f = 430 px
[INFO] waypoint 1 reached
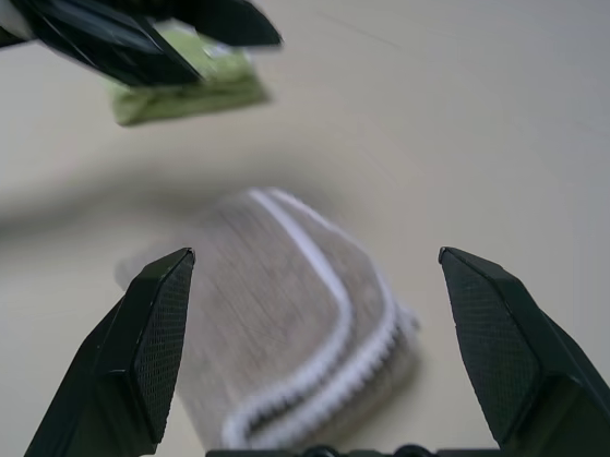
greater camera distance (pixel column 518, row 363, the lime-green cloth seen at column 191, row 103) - The lime-green cloth seen at column 191, row 103
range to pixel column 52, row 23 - 20.6 cm
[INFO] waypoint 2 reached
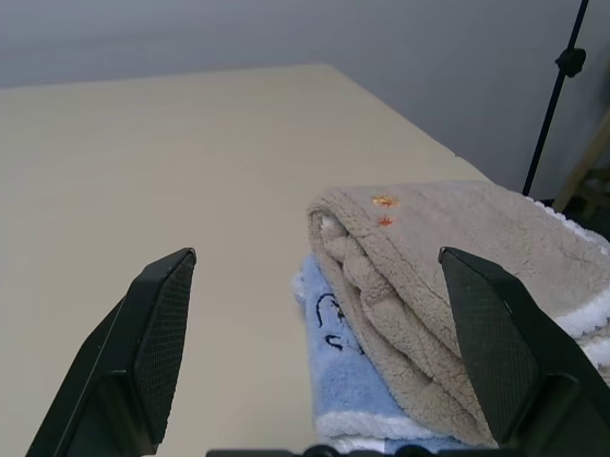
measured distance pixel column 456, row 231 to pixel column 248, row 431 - 14.5 cm
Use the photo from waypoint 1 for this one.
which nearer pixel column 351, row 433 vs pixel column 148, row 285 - Pixel column 148, row 285
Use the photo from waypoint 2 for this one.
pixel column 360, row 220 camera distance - 21.2 cm
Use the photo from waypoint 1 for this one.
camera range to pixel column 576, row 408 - 7.6 cm
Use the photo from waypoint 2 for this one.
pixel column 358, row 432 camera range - 17.4 cm
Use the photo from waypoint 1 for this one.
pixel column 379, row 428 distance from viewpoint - 25.7 cm
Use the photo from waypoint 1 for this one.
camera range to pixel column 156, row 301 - 9.5 cm
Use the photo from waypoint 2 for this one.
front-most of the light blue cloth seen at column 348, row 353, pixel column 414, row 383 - Pixel column 414, row 383
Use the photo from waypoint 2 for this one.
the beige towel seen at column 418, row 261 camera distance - 18.1 cm
